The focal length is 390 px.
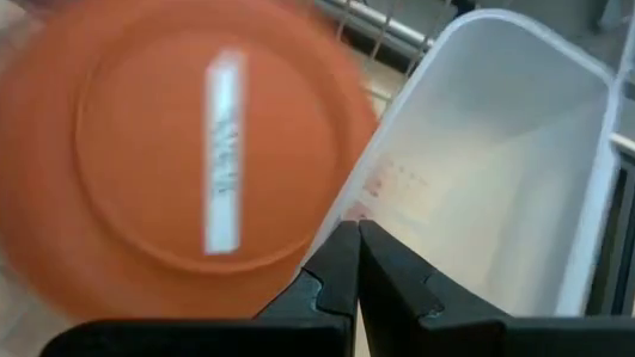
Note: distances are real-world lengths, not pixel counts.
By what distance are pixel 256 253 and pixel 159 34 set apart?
112 mm

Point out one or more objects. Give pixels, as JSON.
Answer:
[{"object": "white plastic bin", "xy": [513, 164]}]

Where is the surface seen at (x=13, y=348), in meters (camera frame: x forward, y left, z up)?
(0.209, 0.158, -0.088)

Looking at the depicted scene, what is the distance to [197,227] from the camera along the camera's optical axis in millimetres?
172

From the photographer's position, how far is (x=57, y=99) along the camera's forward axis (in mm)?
167

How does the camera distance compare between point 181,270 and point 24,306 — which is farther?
point 24,306

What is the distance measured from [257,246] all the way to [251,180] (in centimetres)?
3.0

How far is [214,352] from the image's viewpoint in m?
0.035

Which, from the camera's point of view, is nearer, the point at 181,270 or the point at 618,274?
the point at 181,270

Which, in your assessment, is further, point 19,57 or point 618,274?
point 618,274

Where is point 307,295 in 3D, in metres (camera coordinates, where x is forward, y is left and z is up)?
(0.065, 0.002, -0.019)

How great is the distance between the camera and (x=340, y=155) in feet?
0.658

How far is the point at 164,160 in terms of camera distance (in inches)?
6.89

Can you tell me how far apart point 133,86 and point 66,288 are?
0.288 ft

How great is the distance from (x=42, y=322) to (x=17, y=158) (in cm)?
10.3

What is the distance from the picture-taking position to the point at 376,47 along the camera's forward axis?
28.3cm

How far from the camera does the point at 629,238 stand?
9.81 inches

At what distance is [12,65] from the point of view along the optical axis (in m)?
0.170
